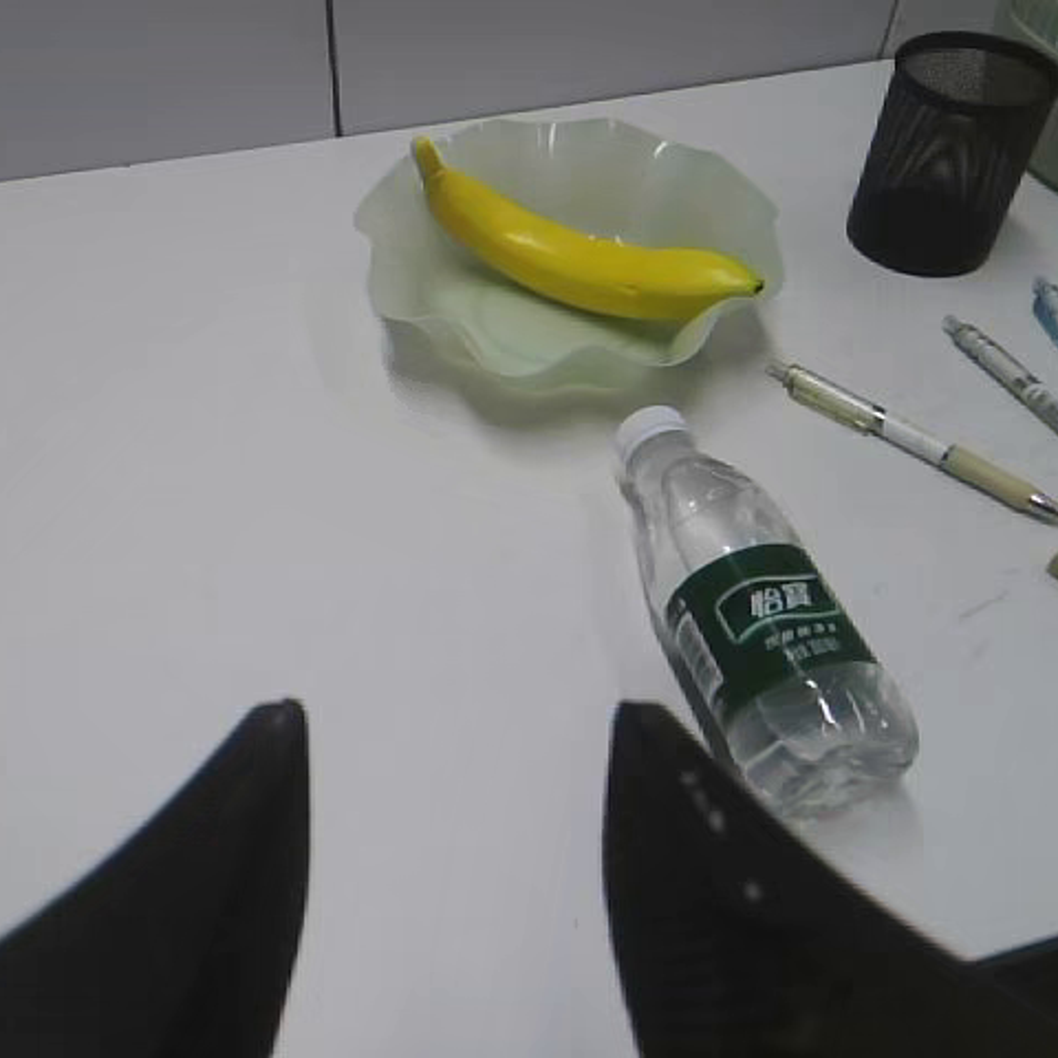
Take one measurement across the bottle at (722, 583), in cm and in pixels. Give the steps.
Real size ~ 17.4 cm
Edge pixels: (620, 428), (861, 794)
Size in the image = sqrt((861 - 620)**2 + (794 - 428)**2) = 438 px
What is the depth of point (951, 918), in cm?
34.9
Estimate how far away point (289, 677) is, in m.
0.413
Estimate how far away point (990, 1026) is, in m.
0.063
